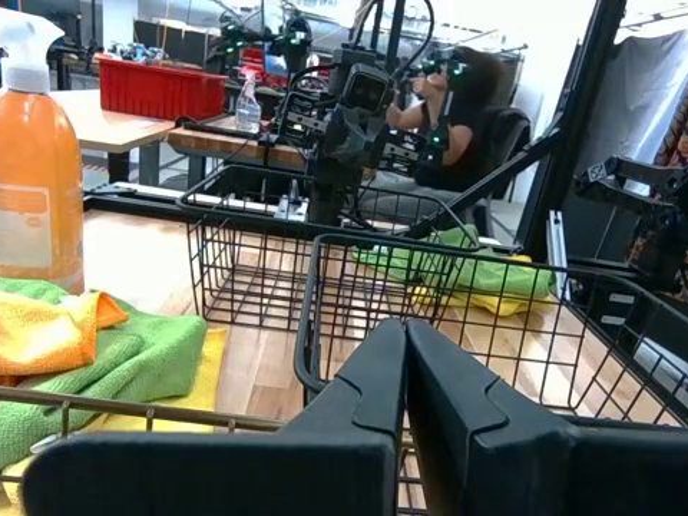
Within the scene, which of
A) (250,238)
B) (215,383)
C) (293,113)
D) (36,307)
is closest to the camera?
(36,307)

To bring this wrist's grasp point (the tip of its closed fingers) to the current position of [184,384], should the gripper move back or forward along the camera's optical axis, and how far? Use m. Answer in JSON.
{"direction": "forward", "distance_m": 0.253}

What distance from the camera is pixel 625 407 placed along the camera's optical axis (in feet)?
1.427

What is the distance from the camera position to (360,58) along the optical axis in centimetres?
59.9

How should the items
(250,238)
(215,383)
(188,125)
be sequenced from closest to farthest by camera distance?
(215,383)
(250,238)
(188,125)

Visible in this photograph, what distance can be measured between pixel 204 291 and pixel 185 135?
58.55 inches

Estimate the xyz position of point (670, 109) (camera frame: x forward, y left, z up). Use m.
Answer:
(2.593, -1.899, 0.864)

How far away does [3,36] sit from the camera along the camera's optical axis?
1.282 ft

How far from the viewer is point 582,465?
0.035 m

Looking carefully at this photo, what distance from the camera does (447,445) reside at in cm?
6.9

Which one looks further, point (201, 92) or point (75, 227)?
point (201, 92)

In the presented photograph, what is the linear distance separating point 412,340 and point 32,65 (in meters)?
0.457

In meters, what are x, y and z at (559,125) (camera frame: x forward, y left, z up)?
(0.717, -0.341, 0.210)

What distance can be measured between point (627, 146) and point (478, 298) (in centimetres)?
295.1

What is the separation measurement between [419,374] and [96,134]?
1709 millimetres

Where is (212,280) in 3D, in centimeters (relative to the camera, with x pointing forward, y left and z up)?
(58.0, 16.1, -2.8)

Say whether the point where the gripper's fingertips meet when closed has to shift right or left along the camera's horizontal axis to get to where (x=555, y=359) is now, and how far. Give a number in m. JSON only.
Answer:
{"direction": "right", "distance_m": 0.223}

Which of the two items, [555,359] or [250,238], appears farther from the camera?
[250,238]

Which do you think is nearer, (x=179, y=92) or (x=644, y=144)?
(x=179, y=92)

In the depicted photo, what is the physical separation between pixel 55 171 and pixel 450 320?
1.359ft

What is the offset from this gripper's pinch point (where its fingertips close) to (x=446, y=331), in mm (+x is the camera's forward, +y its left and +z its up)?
(420, -103, -65)

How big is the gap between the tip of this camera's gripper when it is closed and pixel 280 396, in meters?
0.306

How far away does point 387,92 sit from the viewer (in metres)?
0.582

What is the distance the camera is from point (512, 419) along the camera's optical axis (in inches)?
2.40

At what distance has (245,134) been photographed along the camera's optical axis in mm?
2031

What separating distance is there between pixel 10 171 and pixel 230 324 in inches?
9.23

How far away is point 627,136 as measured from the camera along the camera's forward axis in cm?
292.8
